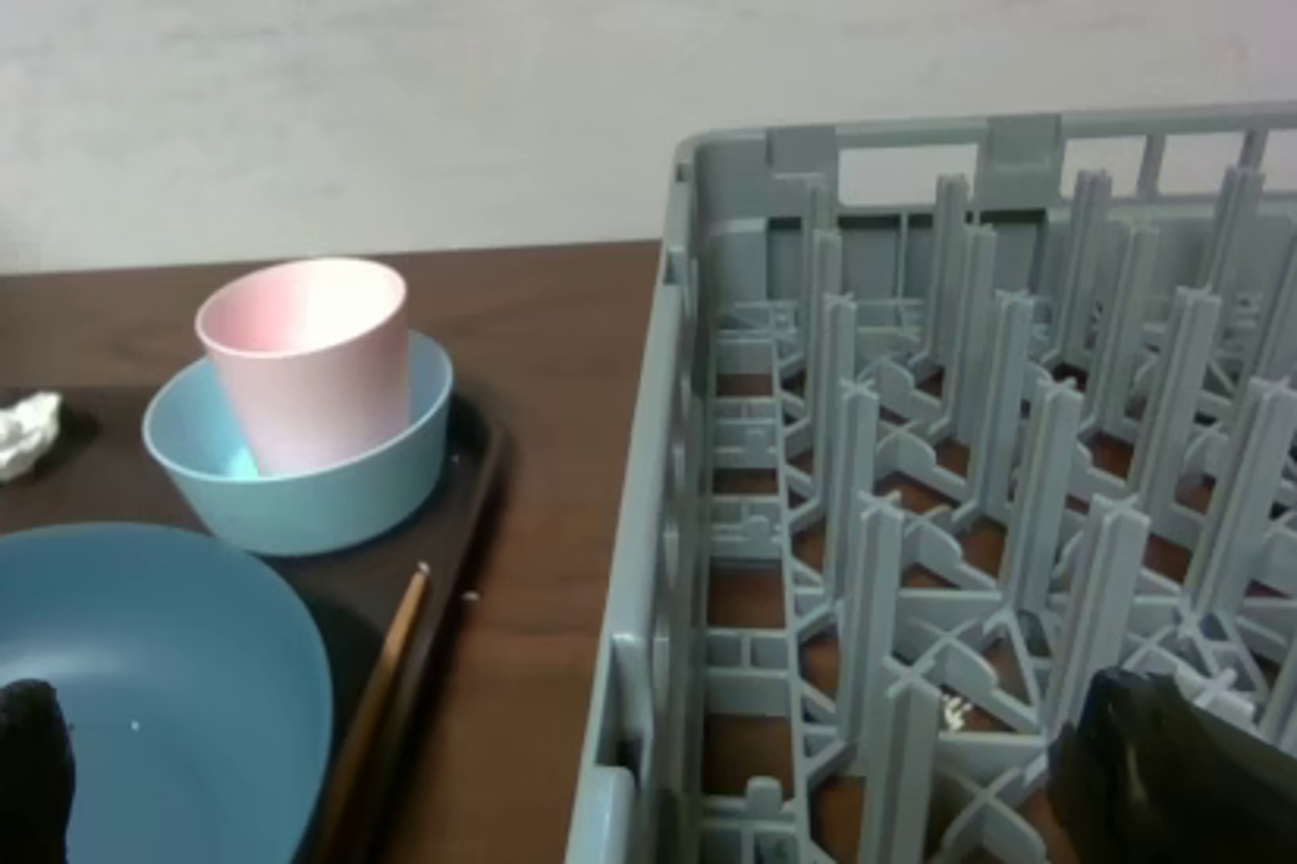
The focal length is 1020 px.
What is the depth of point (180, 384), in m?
0.40
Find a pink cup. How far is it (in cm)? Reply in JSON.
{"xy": [347, 372], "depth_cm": 34.8}
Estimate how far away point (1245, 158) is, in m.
0.43
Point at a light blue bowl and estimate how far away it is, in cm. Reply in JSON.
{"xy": [296, 513], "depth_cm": 36.0}
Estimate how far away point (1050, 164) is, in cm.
44.0
